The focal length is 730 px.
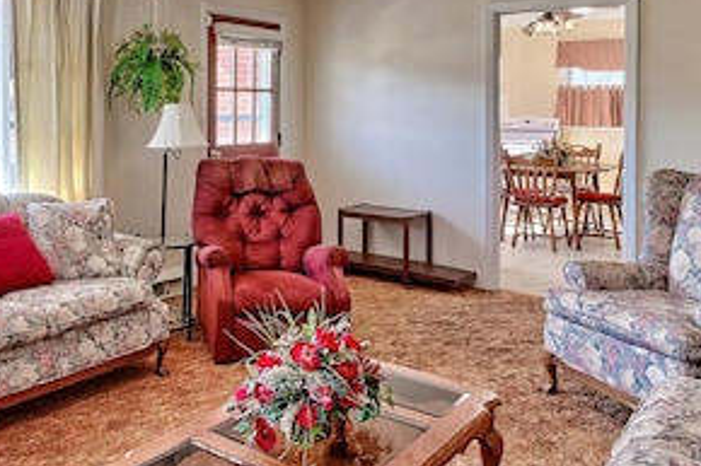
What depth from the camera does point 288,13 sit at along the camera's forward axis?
596cm

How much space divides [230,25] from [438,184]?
2006 mm

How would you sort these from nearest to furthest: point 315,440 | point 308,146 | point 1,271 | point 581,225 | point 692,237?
point 315,440 → point 1,271 → point 692,237 → point 308,146 → point 581,225

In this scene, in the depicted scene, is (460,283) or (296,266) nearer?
(296,266)

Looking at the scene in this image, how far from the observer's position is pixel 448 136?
18.7ft

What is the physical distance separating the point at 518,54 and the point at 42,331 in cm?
871

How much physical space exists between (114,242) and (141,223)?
3.91ft

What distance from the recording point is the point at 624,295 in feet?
11.6

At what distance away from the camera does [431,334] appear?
4535 mm

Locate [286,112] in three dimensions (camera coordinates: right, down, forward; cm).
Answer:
(-55, -103, 609)

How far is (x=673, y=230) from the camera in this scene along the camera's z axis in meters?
3.80

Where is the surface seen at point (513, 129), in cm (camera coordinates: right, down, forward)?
(211, -144, 1029)

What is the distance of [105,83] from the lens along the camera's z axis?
428cm

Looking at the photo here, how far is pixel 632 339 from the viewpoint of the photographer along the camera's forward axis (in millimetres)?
3235

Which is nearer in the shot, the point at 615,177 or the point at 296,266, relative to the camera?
the point at 296,266

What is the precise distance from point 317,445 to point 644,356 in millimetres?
1662

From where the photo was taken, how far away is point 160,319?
353 centimetres

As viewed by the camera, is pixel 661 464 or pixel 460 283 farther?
pixel 460 283

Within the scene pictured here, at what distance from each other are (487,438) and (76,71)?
118 inches

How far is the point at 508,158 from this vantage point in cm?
817

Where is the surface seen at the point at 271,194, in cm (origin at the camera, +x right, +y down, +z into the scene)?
(-47, -23, 427)

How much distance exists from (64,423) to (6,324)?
51 centimetres

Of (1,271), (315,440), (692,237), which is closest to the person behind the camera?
(315,440)
